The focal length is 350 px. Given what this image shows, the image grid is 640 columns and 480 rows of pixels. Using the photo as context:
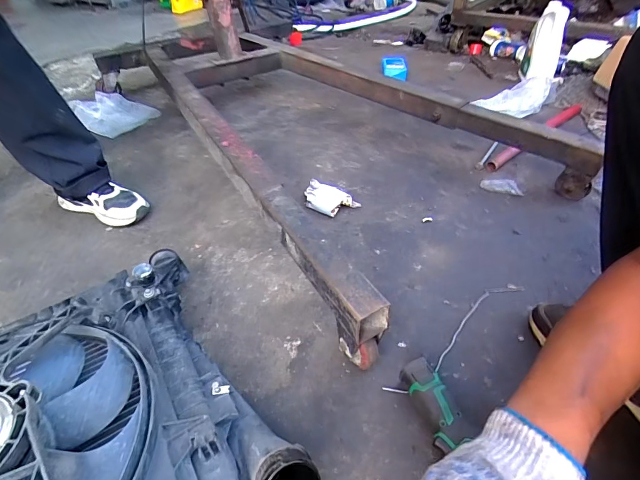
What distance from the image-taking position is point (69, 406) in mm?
437

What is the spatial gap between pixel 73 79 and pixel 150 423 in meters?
2.212

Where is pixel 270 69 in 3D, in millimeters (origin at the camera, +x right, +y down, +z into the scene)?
(-236, -815, 1671)

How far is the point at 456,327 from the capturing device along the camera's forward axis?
68.2 cm

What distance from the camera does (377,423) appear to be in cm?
55.5

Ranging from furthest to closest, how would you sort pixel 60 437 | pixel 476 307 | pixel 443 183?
pixel 443 183 → pixel 476 307 → pixel 60 437

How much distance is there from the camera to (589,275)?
30.47 inches

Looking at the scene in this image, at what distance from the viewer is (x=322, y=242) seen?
24.69 inches

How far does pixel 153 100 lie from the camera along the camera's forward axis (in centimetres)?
194.9

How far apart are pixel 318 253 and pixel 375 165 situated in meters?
0.653

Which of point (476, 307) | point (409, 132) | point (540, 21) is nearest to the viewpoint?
point (476, 307)

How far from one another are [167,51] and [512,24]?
81.40 inches

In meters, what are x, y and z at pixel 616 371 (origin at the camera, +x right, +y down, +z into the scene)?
(0.260, 0.116, 0.307)

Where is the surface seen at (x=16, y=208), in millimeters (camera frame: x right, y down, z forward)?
(-933, -96, 1077)

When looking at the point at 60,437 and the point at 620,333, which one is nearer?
the point at 620,333

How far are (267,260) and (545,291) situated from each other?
618 mm

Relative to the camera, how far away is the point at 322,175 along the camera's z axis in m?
1.148

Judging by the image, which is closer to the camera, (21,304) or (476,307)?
(476,307)

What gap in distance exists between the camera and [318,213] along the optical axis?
0.975 meters

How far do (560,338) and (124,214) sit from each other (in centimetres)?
99.2

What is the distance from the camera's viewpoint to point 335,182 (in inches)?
44.10

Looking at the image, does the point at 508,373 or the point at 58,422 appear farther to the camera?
the point at 508,373

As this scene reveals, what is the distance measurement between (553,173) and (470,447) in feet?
3.289
